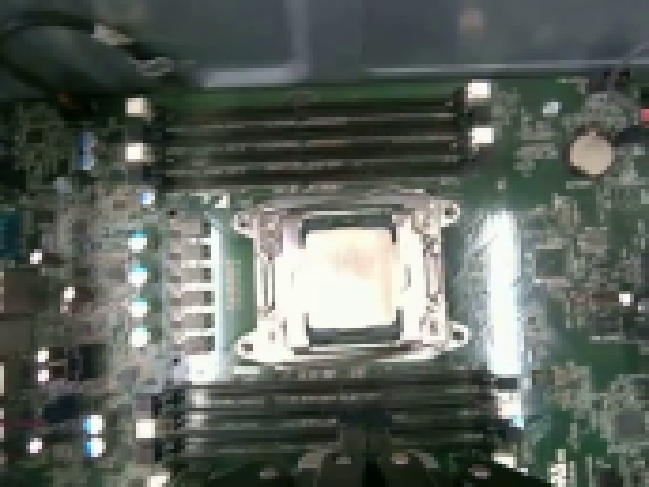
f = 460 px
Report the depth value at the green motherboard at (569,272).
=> 205 millimeters.
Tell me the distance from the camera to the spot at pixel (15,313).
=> 190 millimeters.
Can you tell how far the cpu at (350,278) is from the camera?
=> 199 millimeters.
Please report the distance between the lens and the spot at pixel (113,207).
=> 213 millimeters.
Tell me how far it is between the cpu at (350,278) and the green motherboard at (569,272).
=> 102 millimeters.
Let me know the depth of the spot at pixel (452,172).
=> 209 millimeters.
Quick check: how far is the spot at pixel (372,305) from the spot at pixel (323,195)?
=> 55 millimeters.
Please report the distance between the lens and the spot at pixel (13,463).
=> 198 millimeters.
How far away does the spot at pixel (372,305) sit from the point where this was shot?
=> 198 millimeters.
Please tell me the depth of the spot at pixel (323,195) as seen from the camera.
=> 209 millimeters.
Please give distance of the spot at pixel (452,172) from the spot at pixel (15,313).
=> 198 millimeters.
